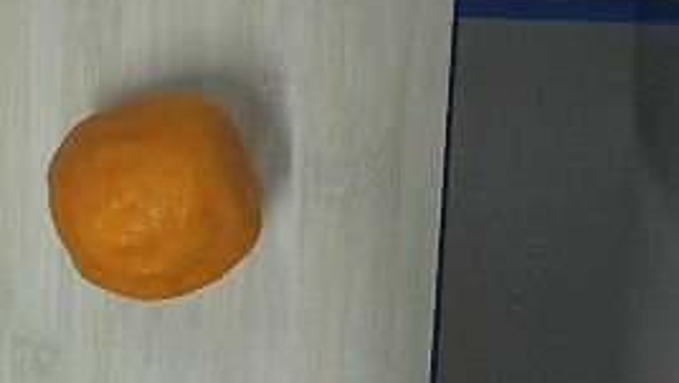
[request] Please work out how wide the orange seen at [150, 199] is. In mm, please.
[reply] 74
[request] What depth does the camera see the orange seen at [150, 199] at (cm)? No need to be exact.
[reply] 40
